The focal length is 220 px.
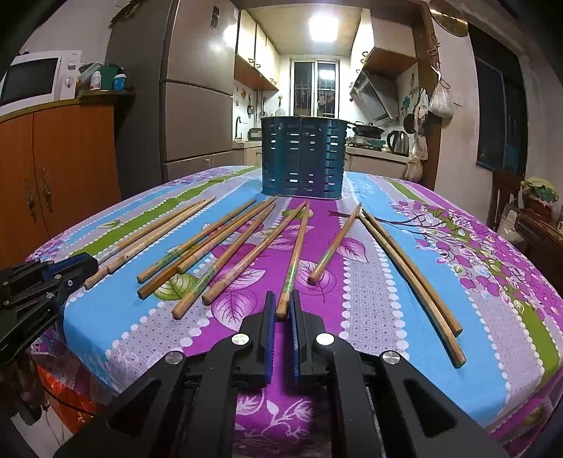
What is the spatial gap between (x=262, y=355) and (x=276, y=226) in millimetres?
189

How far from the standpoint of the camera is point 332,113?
303.4cm

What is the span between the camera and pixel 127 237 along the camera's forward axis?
0.22 m

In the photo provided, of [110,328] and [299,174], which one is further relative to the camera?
[299,174]

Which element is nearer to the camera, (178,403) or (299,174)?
(178,403)

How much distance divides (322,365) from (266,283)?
0.305 feet

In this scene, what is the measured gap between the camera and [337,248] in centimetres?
20.2

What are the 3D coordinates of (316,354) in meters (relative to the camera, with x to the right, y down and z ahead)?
(0.014, 0.044, 0.074)

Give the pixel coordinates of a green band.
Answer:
(289, 285)

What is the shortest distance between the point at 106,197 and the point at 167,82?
0.54 m

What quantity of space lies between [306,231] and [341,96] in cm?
356.0

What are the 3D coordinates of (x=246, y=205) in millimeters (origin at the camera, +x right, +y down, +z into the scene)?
(-50, -51, 319)

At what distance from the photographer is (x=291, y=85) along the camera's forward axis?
2.84 metres

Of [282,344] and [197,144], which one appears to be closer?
[282,344]

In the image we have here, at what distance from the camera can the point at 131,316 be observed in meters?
0.11

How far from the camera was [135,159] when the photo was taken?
778mm

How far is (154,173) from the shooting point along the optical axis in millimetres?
779

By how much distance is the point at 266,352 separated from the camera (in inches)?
2.92

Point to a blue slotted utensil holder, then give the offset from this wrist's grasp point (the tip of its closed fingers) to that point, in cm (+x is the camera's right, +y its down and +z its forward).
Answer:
(302, 158), offset (3.6, -17.3, 21.5)
